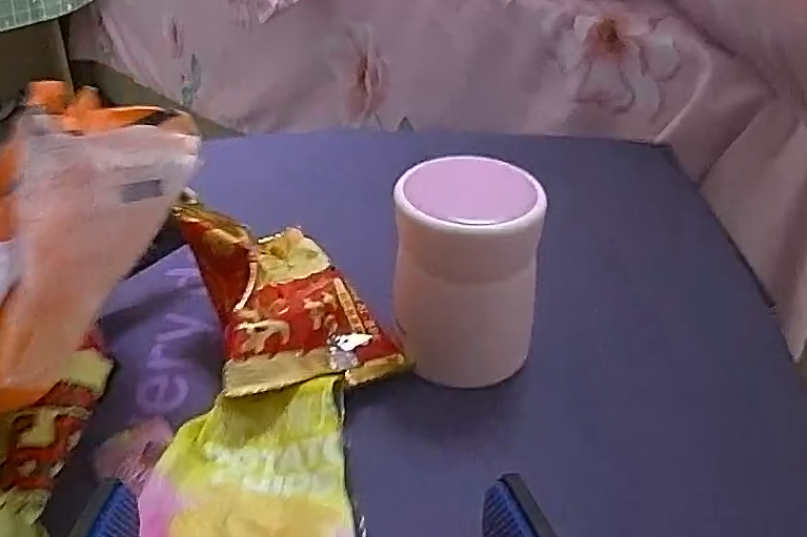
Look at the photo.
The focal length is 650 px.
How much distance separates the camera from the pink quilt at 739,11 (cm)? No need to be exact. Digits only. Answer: 28
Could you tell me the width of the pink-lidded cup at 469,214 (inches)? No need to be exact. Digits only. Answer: 2
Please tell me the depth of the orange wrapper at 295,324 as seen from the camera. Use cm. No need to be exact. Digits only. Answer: 21
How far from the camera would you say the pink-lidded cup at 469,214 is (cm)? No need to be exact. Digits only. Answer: 19
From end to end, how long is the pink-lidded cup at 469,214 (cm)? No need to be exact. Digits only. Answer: 8
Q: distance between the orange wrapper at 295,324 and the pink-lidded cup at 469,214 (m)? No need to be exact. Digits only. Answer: 0.07
